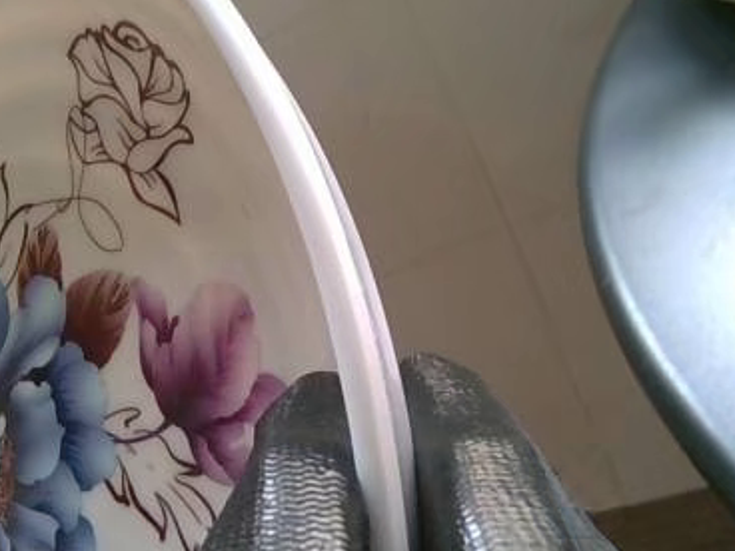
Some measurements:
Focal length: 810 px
For this image, determine the depth of point (42, 182).
The depth is 5.6 inches.
Which is the far one, point (196, 452) or point (484, 514)?
Point (196, 452).
Point (660, 172) vs point (612, 84), which is nearer the lens?
It's point (660, 172).
point (92, 370) further than 2.9 inches from cam
Yep
Between point (92, 370) and point (612, 84), how far is it?
Close to 12.2 inches.
Depth to point (170, 534), please.
That's 4.7 inches.
Checking: how far is point (170, 534) from point (42, 182)?
Just about 2.6 inches.
I'm wondering how far point (196, 452) is from point (484, 514).
About 2.6 inches apart.
